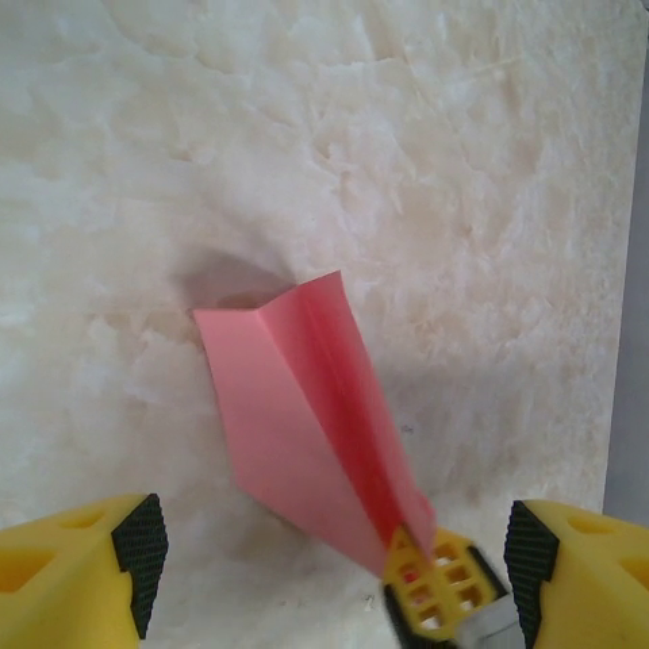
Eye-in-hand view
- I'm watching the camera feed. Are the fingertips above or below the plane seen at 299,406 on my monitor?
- The fingertips appear below the plane seen at 299,406 in the 2D image.
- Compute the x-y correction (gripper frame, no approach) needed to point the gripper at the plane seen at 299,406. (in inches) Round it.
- 1 inch left, then 3 inches down.
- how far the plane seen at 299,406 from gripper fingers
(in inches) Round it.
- 6 inches.
